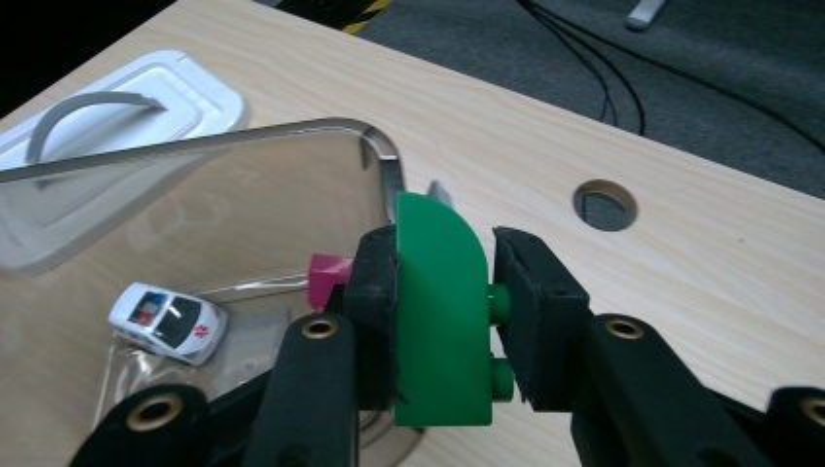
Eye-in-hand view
Does moving the curved green plastic brick seen at (442, 320) to where the little white toy car is mean moving it farther from the camera or closer to the camera?

farther

To be centred horizontally in the shot, must the little white toy car move to the right or to the left?

right

Is the little white toy car narrow enough to fit in a gripper that opens to 2.8 inches? Yes or no?

yes

Keeping the curved green plastic brick seen at (442, 320) where it is, which way must the little white toy car be moved to reach it, right or left?

right

